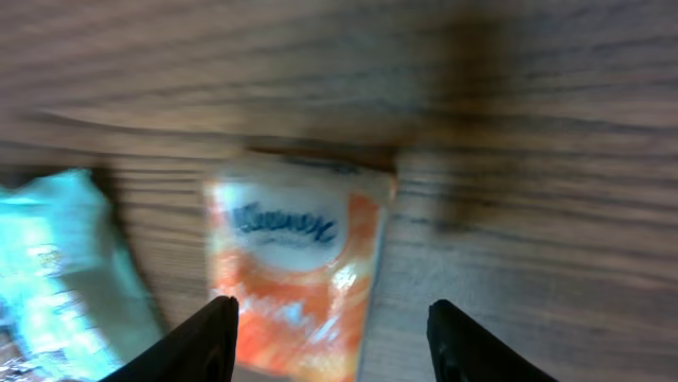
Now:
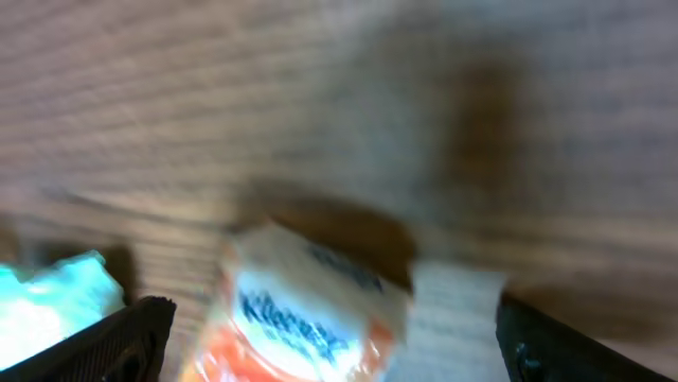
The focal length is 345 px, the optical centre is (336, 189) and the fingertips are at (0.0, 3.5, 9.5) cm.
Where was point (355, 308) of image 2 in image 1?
[336, 189]
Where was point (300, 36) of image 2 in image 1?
out of view
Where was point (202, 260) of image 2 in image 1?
[186, 170]
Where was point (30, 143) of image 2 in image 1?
out of view
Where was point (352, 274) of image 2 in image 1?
[330, 167]
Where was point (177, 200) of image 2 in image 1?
[156, 110]
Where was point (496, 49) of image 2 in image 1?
out of view
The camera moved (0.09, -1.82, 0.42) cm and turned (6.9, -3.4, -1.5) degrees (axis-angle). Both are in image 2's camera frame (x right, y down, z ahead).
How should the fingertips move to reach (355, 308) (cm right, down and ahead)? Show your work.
Same point in image 1: (336, 189)
Lens distortion: small
Without the rotation = (336, 189) rotated by (-6.9, 3.4, 1.5) degrees = (356, 231)
Disparity in y = 231 - 308 = -77 px
Pixels from centre = 231 - 189 = 42 px
Depth = (focal length · move down - pixels from centre · move ahead) / disparity = (345 · (-1.82) - 42 · 0.42) / (-77) = (-627.9 - 17.64) / (-77) = -645.54 / (-77) = 8.4 cm
Right of the camera = (x - centre x) · depth / focal length = (355 - 336) · 8.4 / 345 = 0.5 cm
Down from the camera = (y - centre y) · depth / focal length = (308 - 189) · 8.4 / 345 = 2.9 cm
From the fingertips = (right, down, depth) - fingertips = (0.5, 2.9, 8.4) - (0.0, 3.5, 9.5) = (0.5, -0.6, -1.1) cm
If I closed now, would that point be between the fingertips? yes
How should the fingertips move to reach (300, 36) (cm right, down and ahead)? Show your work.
Same point in image 1: out of view, so can't triangulate
Depth ≈ 9.0 cm
Right of the camera = (x - centre x) · depth / focal length = (300 - 336) · 9.0 / 345 = -0.9 cm
Down from the camera = (y - centre y) · depth / focal length = (36 - 189) · 9.0 / 345 = -4.0 cm
From the fingertips = (right, down, depth) - fingertips = (-0.9, -4.0, 9.0) - (0.0, 3.5, 9.5) = (-0.9, -7.5, -0.5) cm
If I closed now, would that point be between the fingertips? no
